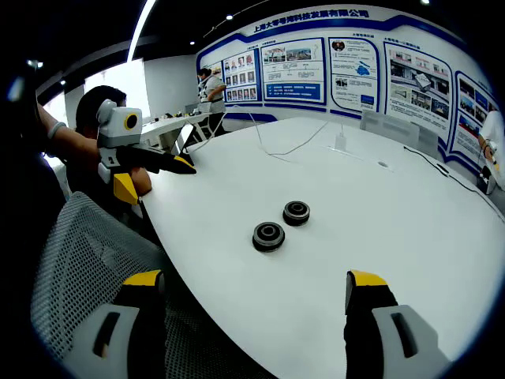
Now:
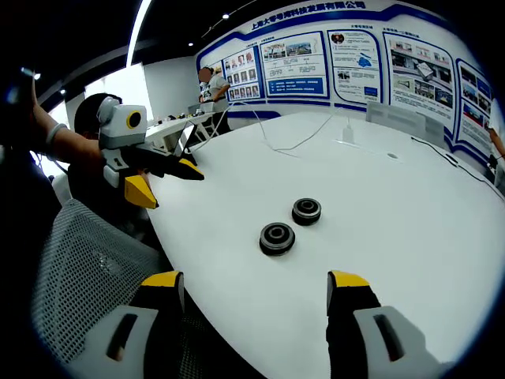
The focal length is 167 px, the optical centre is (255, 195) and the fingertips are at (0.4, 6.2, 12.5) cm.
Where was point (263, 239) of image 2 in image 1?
[255, 236]
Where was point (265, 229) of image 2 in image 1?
[258, 227]
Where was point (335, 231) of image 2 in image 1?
[324, 232]
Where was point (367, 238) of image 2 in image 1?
[353, 239]
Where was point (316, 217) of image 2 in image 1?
[305, 218]
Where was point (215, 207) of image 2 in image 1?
[210, 205]
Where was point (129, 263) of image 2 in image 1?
[130, 255]
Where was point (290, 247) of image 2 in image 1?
[280, 244]
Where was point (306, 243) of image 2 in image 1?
[295, 241]
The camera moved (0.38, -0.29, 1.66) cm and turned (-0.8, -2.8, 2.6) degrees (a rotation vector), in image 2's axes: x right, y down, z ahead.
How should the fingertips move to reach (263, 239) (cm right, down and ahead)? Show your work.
Same point in image 1: (255, 236)
Lens distortion: small
Without the rotation = (255, 236) rotated by (0.8, 2.8, -2.6) degrees = (265, 233)
Disparity in y = 233 − 239 = -6 px, too small to triangulate
Depth by eye ≈ 19.7 cm
Right of the camera = (x − centre x) × depth / focal length = (263 − 255) × 19.7 / 167 = 0.9 cm
Down from the camera = (y − centre y) × depth / focal length = (239 − 195) × 19.7 / 167 = 5.2 cm
Offset = (right, down, depth) − fingertips = (0.9, 5.2, 19.7) − (0.4, 6.2, 12.5) = (0.5, -1.0, 7.2) cm
Between the fingers? no
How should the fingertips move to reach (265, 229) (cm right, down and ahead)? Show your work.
Same point in image 1: (258, 227)
Lens distortion: small
Without the rotation = (258, 227) rotated by (0.8, 2.8, -2.6) degrees = (268, 224)
Disparity in y = 224 − 229 = -5 px, too small to triangulate
Depth by eye ≈ 21.0 cm
Right of the camera = (x − centre x) × depth / focal length = (265 − 255) × 21.0 / 167 = 1.3 cm
Down from the camera = (y − centre y) × depth / focal length = (229 − 195) × 21.0 / 167 = 4.3 cm
Offset = (right, down, depth) − fingertips = (1.3, 4.3, 21.0) − (0.4, 6.2, 12.5) = (0.9, -1.9, 8.5) cm
Between the fingers? no
